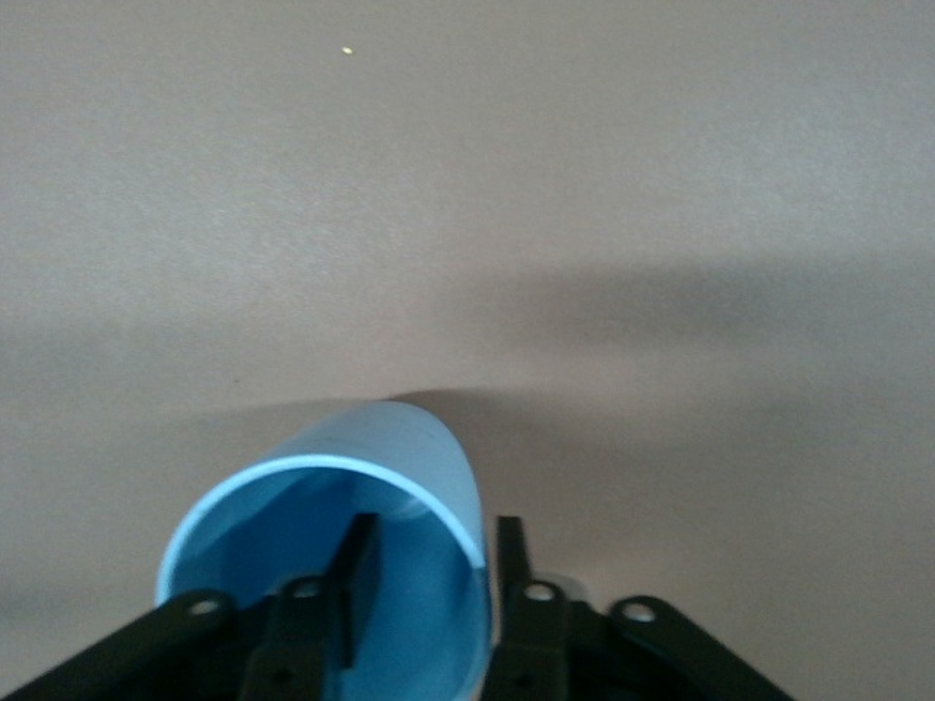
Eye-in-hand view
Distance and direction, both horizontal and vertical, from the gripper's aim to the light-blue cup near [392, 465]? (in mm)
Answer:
Left 9 millimeters, up 38 millimeters.
